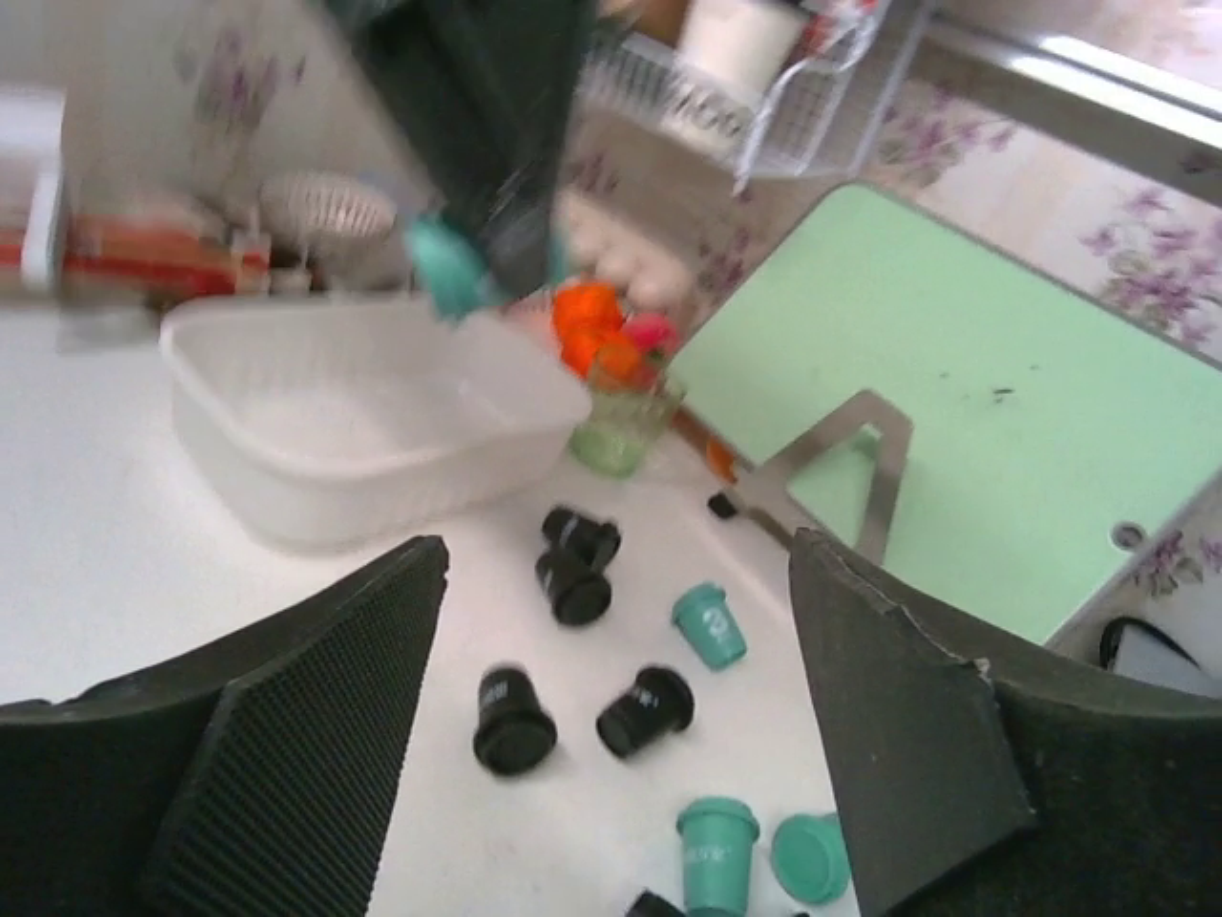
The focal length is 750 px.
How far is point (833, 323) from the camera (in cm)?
57.6
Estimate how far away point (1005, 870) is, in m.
0.070
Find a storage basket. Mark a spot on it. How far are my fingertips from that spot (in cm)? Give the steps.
Where the fingertips would meet: pixel (587, 554), depth ≈ 14.9 cm
Storage basket: pixel (361, 428), depth ≈ 49.9 cm
Forward = object depth − fingertip depth = 49.9 − 14.9 = 35.0 cm
Right of the fingertips ≈ -16.4 cm
Down from the fingertips ≈ -4.1 cm
Total distance = √(forward² + right² + down²) = √(35.0² + (-16.4)² + (-4.1)²) = 38.9 cm
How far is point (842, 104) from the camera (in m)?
0.599
